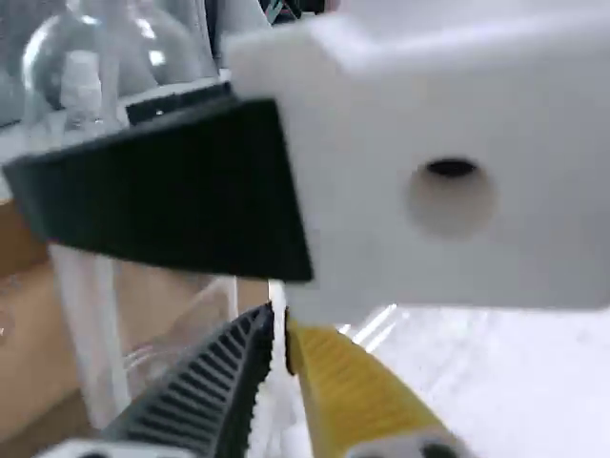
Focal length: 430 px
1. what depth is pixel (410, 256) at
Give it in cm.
6.0 centimeters.
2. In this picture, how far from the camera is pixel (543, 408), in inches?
That's 9.1 inches.
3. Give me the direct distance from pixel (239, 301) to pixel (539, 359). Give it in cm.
~18.1 centimeters
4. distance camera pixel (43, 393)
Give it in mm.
The depth is 235 millimeters.
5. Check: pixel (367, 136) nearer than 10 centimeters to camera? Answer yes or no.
yes
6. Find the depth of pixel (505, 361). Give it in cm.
Approximately 25.2 centimeters.
